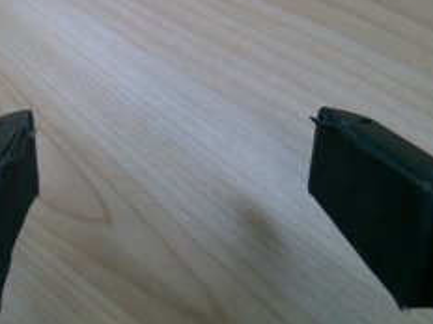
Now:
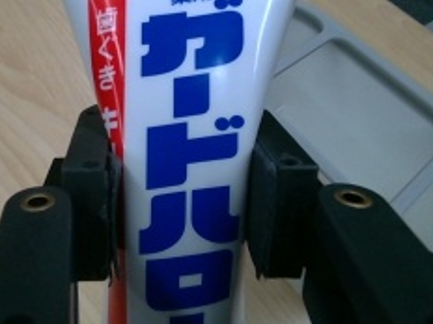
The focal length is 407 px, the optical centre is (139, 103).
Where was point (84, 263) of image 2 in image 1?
on the gripper
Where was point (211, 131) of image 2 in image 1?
out of view
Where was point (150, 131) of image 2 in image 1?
out of view
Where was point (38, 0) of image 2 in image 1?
out of view
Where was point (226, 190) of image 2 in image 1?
moved
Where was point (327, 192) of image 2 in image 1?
on the gripper
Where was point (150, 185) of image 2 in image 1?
moved
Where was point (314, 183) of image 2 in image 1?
on the gripper
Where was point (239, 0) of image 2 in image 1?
out of view
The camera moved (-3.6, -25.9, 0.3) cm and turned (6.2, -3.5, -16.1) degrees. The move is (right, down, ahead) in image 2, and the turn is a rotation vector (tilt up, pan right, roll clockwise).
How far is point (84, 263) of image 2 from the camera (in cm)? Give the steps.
Same point in image 1: it moves with the camera, so can't triangulate
Estimated depth: about 7.6 cm
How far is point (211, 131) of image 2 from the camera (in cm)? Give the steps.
Same point in image 1: out of view, so can't triangulate
Estimated depth: about 7.9 cm
